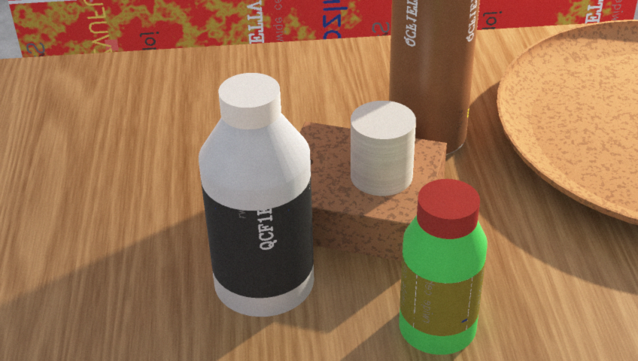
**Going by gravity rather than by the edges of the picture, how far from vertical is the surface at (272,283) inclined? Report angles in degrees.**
0°.

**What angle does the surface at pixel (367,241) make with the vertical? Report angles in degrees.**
0°.

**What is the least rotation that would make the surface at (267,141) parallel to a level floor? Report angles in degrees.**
59°.

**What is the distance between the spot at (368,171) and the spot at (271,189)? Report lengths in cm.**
9.4 cm.

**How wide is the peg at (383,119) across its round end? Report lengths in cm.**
3.7 cm.

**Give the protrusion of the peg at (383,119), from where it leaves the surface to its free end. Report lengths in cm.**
4.2 cm.

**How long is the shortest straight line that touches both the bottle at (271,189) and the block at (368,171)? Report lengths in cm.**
0.5 cm.

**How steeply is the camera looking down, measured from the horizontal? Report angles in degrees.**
40°.

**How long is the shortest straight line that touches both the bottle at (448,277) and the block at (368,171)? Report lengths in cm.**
2.6 cm.

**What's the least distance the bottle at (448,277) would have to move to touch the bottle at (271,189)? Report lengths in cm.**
5.3 cm.

